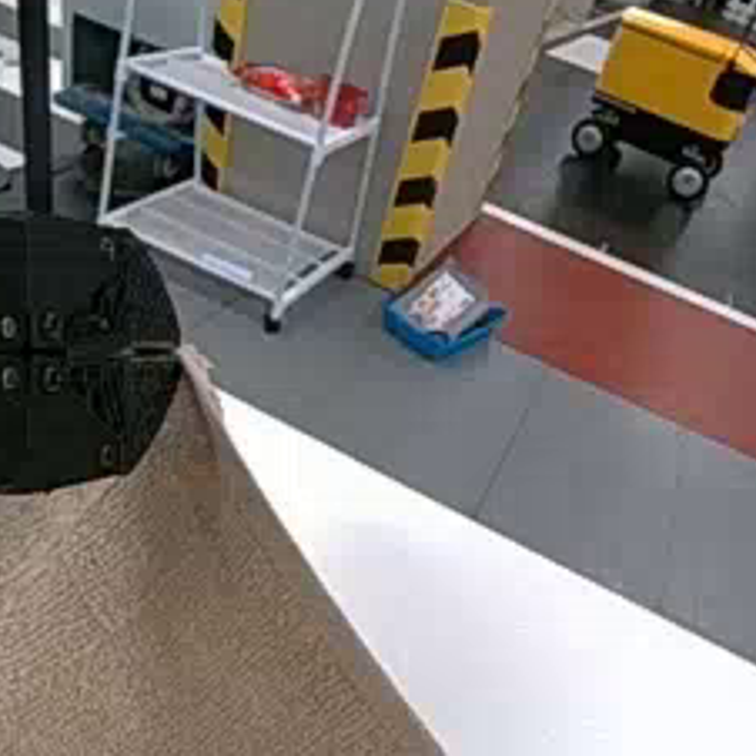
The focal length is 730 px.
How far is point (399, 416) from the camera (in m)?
1.68
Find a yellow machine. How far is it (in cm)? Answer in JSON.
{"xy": [684, 78], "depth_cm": 338.7}
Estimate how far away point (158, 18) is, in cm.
200.6
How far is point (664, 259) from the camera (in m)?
2.97
